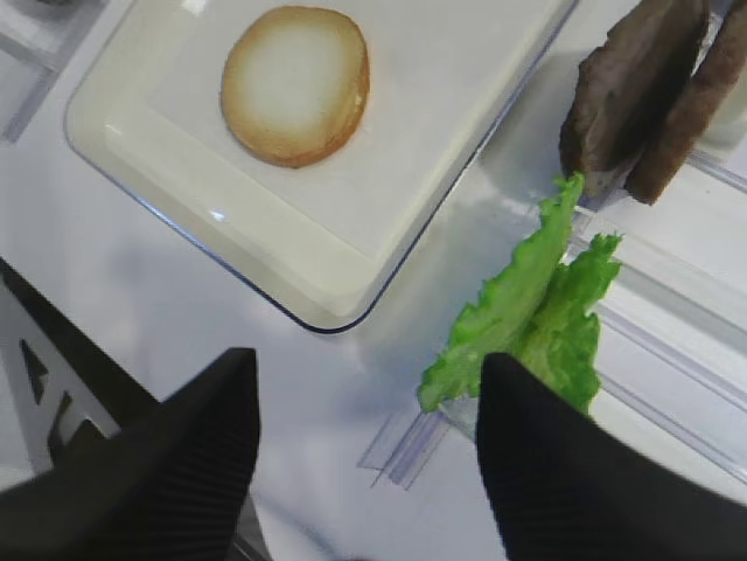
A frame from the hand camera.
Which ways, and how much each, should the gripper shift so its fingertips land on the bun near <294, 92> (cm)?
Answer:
left by 4.6 cm, up by 3.7 cm, forward by 24.6 cm
